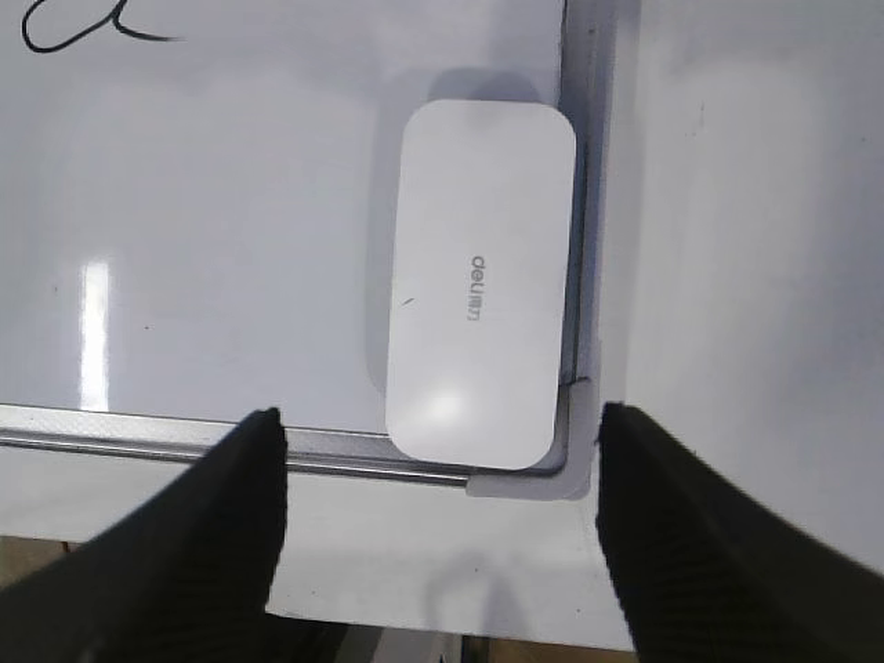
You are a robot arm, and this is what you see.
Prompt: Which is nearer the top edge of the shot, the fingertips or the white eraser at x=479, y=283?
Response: the white eraser at x=479, y=283

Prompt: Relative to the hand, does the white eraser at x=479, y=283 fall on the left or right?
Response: right

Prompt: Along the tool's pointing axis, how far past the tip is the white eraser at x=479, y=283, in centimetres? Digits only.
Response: 12.1

